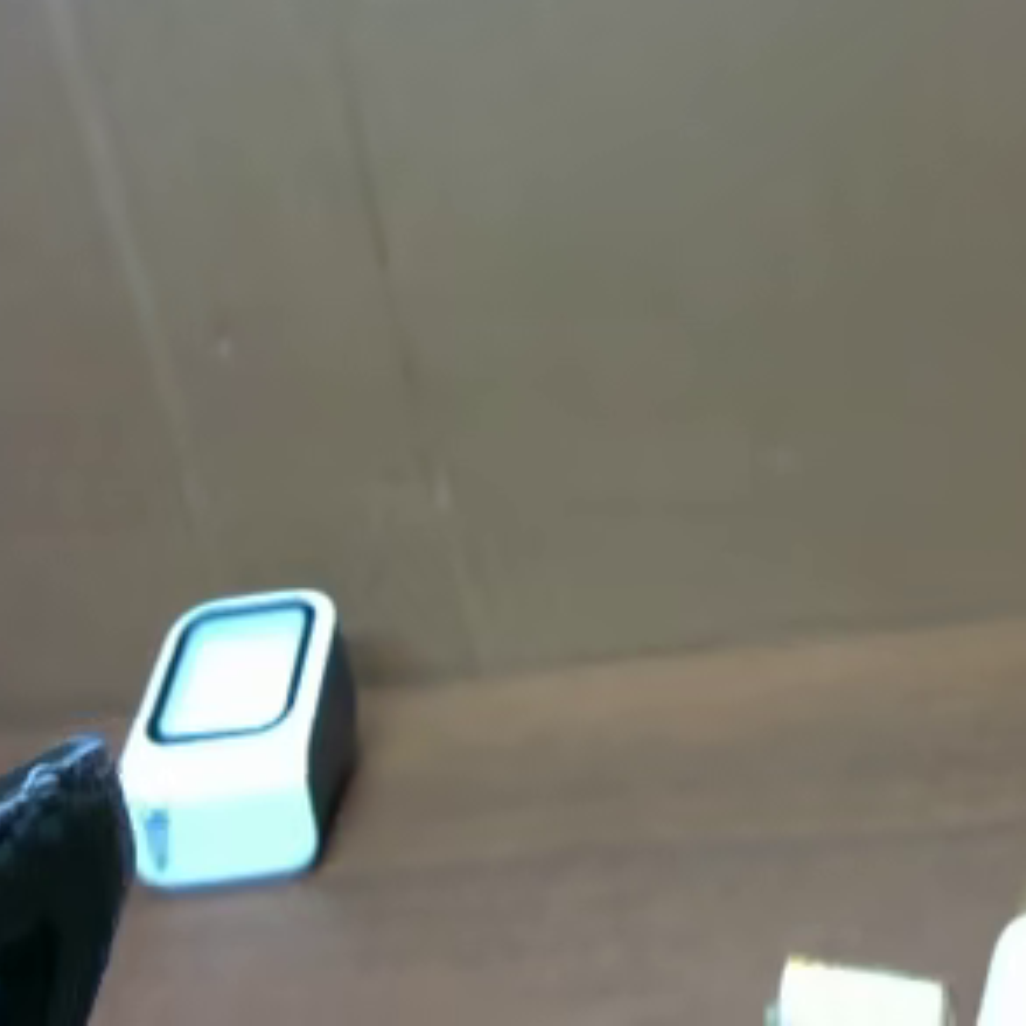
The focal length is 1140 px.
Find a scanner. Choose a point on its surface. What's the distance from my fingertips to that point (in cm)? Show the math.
Where the fingertips would meet: at (667, 807), depth ≈ 9.5 cm
Scanner: at (236, 737), depth ≈ 52.5 cm
Ahead = object depth - fingertip depth = 52.5 - 9.5 = 43.0 cm
Right of the fingertips ≈ -20.1 cm
Down from the fingertips ≈ 12.6 cm
Total distance = √(ahead² + right² + down²) = √(43.0² + (-20.1)² + 12.6²) = 49.1 cm
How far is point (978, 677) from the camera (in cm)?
59.4
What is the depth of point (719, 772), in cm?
55.0
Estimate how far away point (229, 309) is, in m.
0.613
